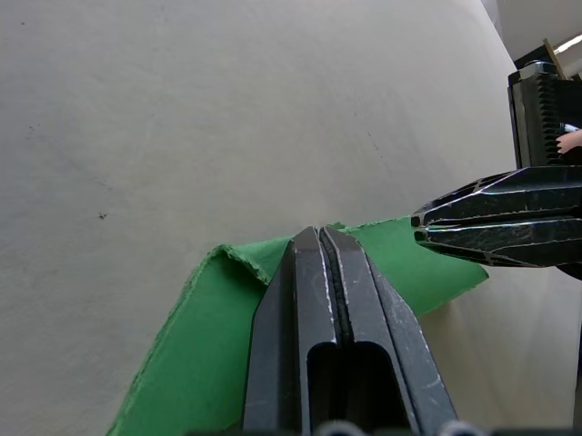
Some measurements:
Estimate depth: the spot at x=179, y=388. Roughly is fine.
~3 inches
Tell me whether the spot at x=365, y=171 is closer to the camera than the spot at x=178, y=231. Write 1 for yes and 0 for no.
0
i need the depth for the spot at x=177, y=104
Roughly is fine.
~4 inches
